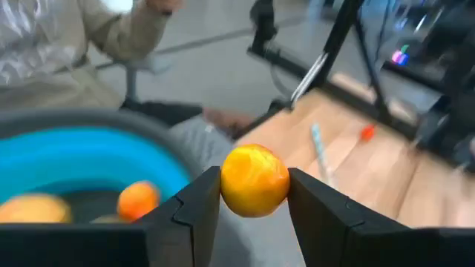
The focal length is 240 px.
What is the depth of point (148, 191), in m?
0.179
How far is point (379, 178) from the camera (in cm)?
52.4
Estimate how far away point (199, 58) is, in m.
2.596
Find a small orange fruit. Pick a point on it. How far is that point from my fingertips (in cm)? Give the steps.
Where the fingertips would meet: pixel (258, 176), depth ~ 10.9 cm
Small orange fruit: pixel (254, 180), depth ~ 9.3 cm
Forward = object depth - fingertip depth = 9.3 - 10.9 = -1.6 cm
Right of the fingertips ~ -0.3 cm
Down from the fingertips ~ -0.1 cm
Total distance = sqrt(forward**2 + right**2 + down**2) = sqrt((-1.6)**2 + (-0.3)**2 + (-0.1)**2) = 1.6 cm
